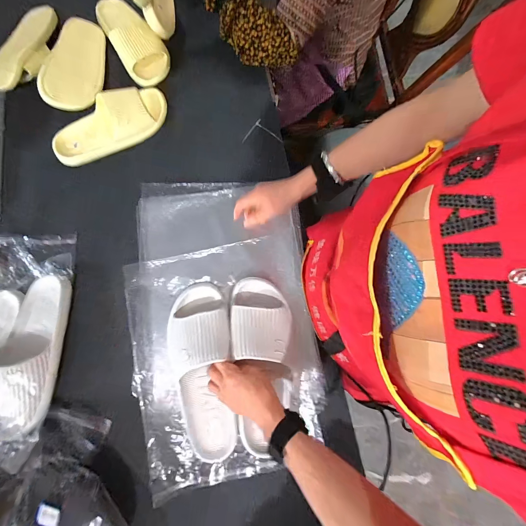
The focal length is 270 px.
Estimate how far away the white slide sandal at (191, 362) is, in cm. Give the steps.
Edge pixels: (193, 284), (208, 463)
Real size: about 29.8 cm
Size in pixels = sqrt((208 - 193)^2 + (463 - 284)^2) = 180 px
Distance = focal length * real size / size in pixels = 270 * 29.8 / 180 = 44.7 cm
